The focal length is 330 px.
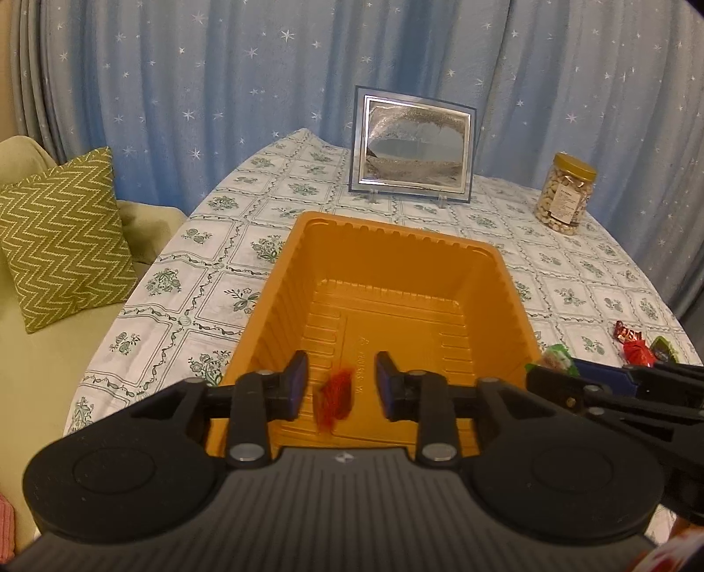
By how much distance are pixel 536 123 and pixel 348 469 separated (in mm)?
927

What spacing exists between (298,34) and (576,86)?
2.272ft

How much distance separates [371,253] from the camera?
33.4 centimetres

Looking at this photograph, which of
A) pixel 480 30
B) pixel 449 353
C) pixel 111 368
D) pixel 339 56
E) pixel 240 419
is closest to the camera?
pixel 240 419

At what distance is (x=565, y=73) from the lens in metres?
0.558

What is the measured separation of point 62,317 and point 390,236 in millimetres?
832

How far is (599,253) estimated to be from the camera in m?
0.491

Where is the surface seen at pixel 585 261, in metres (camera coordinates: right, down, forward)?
(0.424, -0.030, 0.461)

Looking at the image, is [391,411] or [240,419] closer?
[240,419]

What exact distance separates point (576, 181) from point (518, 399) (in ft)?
1.924

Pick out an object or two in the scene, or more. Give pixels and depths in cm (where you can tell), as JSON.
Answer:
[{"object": "blurred red-wrapped candy", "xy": [336, 398]}, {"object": "green zigzag cushion", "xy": [61, 237]}, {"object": "orange plastic tray", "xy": [281, 281], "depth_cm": 24.7}]

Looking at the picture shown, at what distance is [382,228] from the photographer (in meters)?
0.325

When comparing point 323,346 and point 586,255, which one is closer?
point 323,346

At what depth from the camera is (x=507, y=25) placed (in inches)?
20.01

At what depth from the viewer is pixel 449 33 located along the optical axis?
54.1 cm

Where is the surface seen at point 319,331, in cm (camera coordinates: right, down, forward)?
(-2.2, 4.8, 29.5)

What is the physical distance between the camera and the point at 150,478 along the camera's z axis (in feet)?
0.151

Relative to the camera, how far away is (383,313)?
323 millimetres
